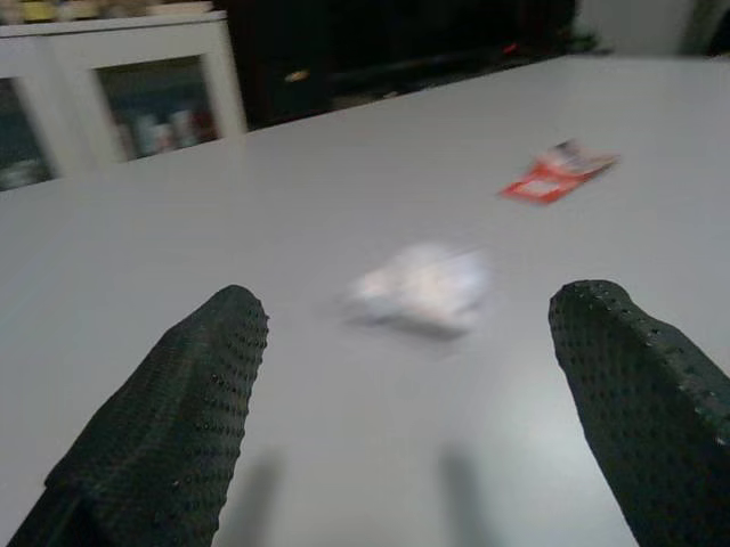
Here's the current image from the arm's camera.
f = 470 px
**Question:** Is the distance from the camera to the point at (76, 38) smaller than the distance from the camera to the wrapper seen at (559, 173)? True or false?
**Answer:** false

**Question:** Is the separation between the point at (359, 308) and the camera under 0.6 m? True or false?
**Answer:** true

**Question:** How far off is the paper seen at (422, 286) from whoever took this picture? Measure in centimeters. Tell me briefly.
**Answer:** The estimated depth of the paper seen at (422, 286) from the camera is 24 cm.

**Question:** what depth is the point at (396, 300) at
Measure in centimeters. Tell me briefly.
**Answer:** Seen from the camera, the point at (396, 300) lies at a depth of 24 cm.

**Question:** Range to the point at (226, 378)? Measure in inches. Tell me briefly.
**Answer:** From the lens, the point at (226, 378) is about 3 in away.

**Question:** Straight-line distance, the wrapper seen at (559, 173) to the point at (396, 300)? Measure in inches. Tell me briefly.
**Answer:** As the crow flies, the wrapper seen at (559, 173) to the point at (396, 300) is 11 in.

